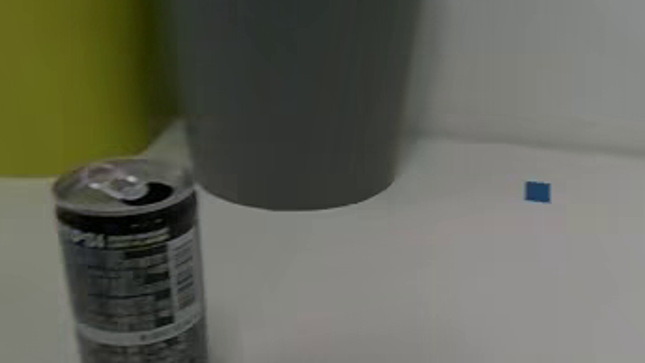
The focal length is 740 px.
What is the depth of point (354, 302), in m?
0.407
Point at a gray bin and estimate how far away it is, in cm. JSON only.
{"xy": [296, 19], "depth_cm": 44.5}
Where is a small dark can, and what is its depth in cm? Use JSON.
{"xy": [135, 296], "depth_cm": 27.2}
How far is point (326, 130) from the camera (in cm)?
48.8
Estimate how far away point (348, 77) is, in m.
0.476
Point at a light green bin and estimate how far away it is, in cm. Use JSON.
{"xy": [42, 0], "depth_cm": 48.5}
